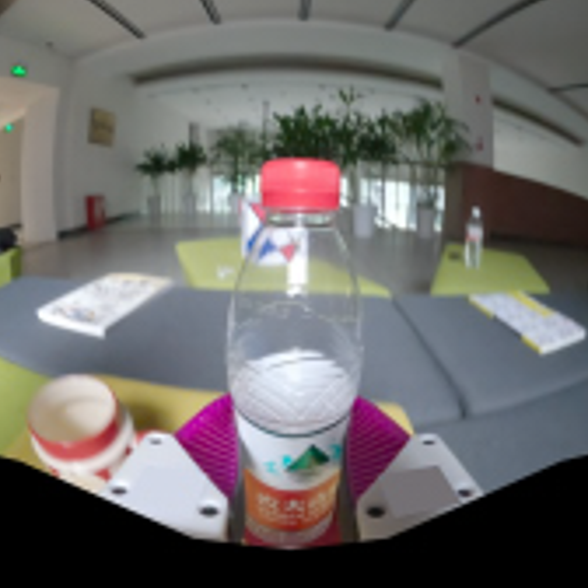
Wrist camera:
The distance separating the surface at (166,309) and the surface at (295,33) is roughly 4.5 m.
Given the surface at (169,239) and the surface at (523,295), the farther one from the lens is the surface at (169,239).
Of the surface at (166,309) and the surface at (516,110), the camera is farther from the surface at (516,110).
